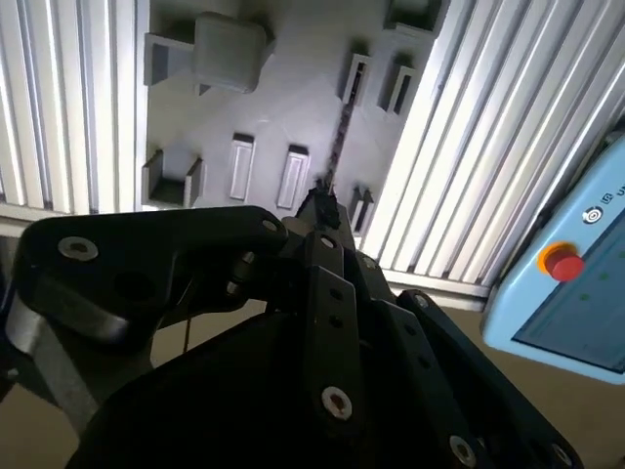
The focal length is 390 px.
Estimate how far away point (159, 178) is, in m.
0.328
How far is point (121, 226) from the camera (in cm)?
8.1
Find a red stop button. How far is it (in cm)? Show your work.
Pixel: (562, 264)
Endpoints: (551, 252), (576, 277)
Size in the image = sqrt((576 - 551)^2 + (277 - 252)^2) = 35 px
True size: about 3.1 cm
Depth = focal length * true size / size in the image = 390 * 3.1 / 35 = 34.5 cm
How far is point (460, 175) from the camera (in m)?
0.354
